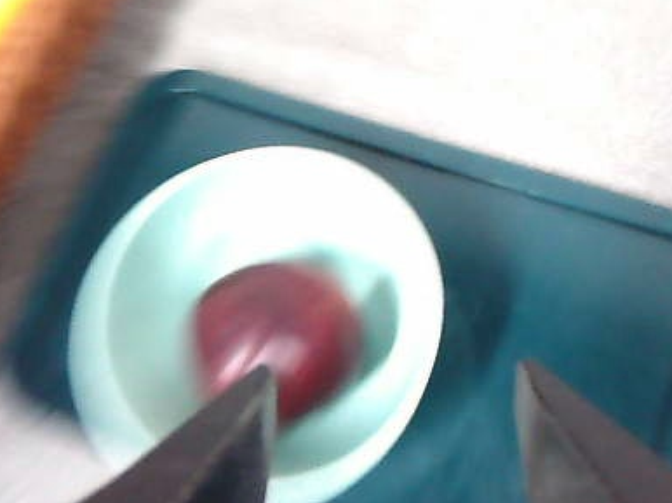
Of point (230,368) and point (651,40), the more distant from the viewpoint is point (651,40).
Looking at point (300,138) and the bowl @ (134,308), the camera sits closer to the bowl @ (134,308).
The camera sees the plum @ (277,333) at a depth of 25.7 centimetres.
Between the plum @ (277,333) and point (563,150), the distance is 14.4 centimetres.
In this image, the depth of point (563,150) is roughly 31.7 centimetres.
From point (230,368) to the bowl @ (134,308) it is 5.0 centimetres.
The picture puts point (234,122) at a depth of 35.2 centimetres.
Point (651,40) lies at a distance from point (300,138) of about 15.7 centimetres.
